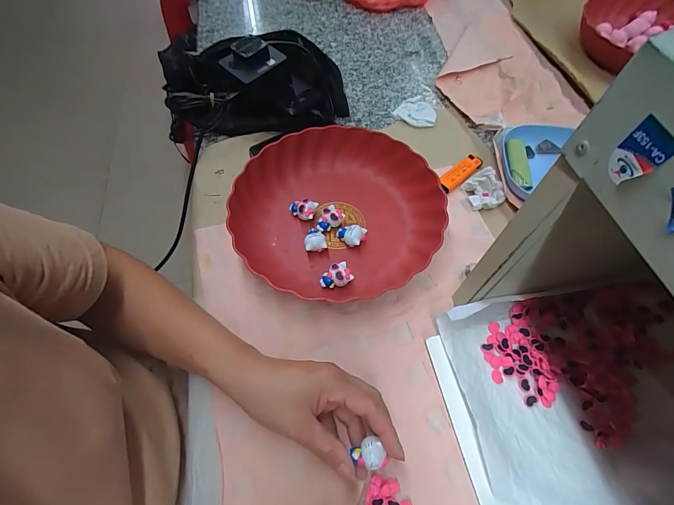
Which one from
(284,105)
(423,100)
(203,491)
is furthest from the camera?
(423,100)

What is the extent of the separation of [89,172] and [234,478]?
134.4 cm

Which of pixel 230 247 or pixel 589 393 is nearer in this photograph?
pixel 589 393

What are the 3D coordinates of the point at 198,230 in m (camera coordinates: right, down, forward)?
(-0.176, -0.028, 0.420)

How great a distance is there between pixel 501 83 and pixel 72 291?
66.8 cm

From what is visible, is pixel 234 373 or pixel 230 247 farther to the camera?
pixel 230 247

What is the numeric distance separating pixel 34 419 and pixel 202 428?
0.14 m

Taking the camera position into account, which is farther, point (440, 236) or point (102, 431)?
point (440, 236)

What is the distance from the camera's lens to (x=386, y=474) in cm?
28.8

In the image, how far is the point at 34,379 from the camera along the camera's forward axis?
7.90 inches

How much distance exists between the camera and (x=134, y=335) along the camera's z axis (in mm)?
307

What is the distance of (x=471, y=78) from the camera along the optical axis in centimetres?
59.7

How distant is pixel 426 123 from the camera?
1.696 feet

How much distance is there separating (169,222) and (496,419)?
1.29 metres

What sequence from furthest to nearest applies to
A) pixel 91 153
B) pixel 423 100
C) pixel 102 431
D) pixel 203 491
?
pixel 91 153
pixel 423 100
pixel 203 491
pixel 102 431

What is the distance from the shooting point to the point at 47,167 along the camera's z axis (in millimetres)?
1242

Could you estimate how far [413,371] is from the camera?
0.33 m

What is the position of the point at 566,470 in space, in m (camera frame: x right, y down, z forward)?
(0.191, 0.182, 0.276)

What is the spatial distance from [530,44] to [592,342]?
60.0 centimetres

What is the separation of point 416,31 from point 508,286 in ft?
2.04

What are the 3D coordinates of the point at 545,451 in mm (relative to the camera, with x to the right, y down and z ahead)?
(178, 170, 284)

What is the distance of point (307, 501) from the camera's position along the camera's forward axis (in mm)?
279

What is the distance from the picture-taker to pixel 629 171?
151 mm
